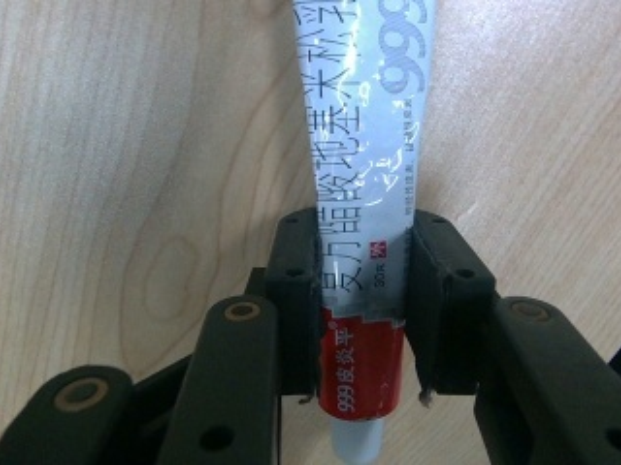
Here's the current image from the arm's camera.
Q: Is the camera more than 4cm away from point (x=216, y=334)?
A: Yes
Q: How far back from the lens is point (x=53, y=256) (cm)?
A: 10.8cm
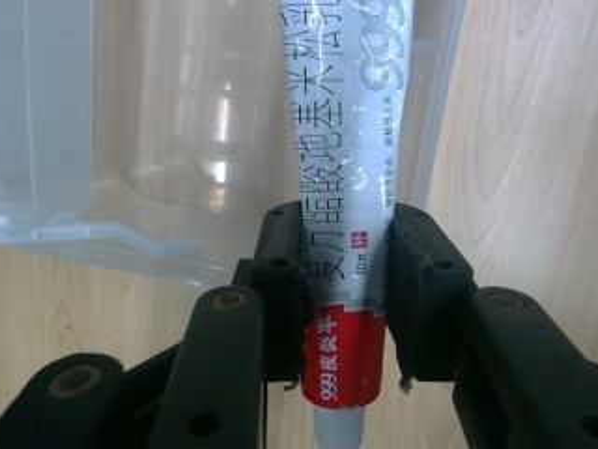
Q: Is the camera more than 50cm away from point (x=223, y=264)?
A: No
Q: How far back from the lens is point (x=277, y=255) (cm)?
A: 8.2cm
